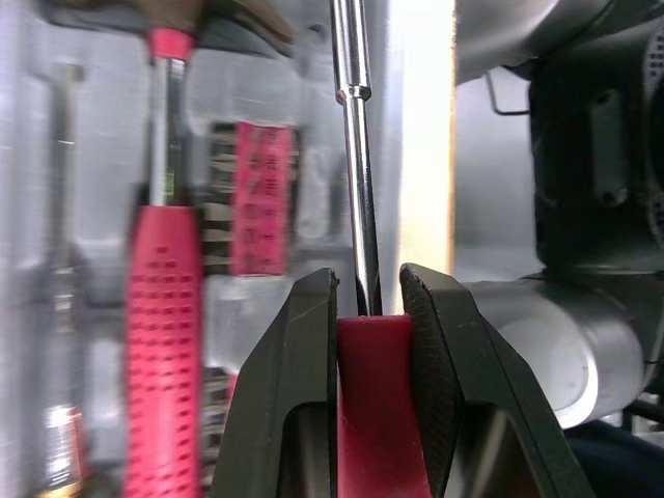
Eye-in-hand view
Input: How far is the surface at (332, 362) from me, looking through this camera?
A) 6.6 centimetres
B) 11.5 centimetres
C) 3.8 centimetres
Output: A
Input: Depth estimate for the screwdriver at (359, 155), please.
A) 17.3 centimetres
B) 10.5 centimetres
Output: B
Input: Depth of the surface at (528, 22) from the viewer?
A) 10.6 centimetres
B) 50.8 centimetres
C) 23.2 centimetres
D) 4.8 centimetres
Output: C
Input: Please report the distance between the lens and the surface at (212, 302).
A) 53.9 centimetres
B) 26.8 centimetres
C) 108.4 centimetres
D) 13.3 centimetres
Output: D
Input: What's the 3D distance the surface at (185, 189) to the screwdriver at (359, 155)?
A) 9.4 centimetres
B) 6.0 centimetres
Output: B
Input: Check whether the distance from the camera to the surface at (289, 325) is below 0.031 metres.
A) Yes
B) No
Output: B
